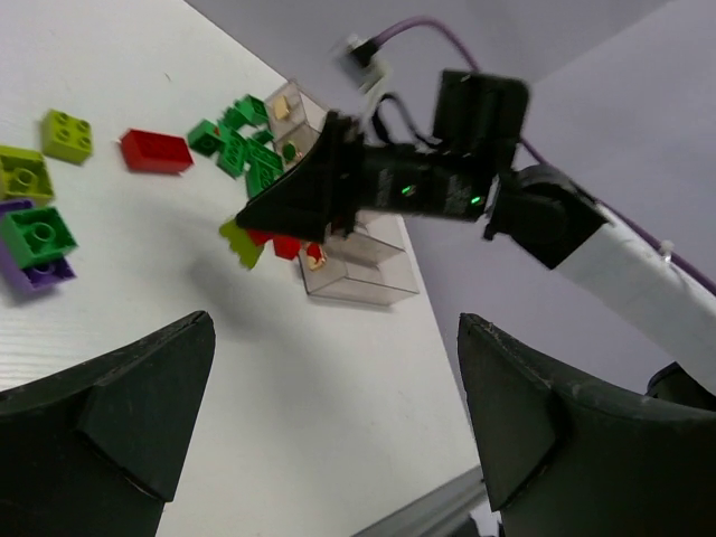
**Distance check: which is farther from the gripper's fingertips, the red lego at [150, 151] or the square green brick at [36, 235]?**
the red lego

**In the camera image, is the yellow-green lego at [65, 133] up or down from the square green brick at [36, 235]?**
up

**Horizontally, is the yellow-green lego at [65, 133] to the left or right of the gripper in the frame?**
left

